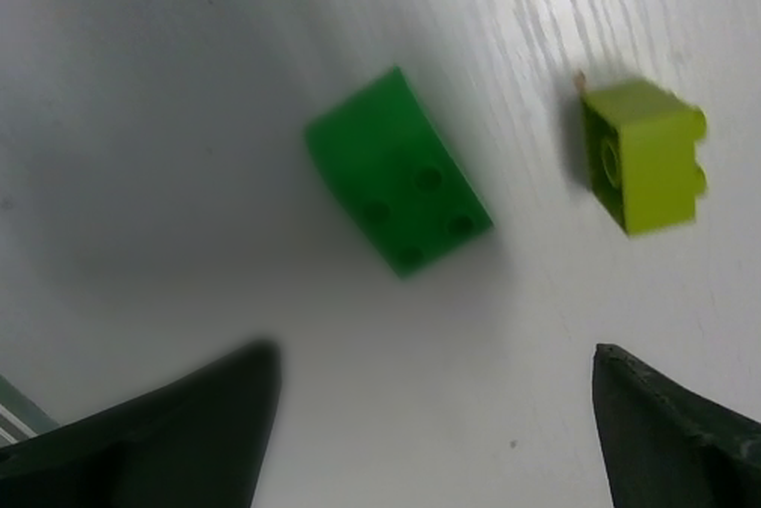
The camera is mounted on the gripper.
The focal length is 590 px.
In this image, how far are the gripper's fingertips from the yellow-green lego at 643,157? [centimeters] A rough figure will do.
7 cm.
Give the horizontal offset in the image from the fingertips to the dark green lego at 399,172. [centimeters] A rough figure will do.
Left: 1 cm.
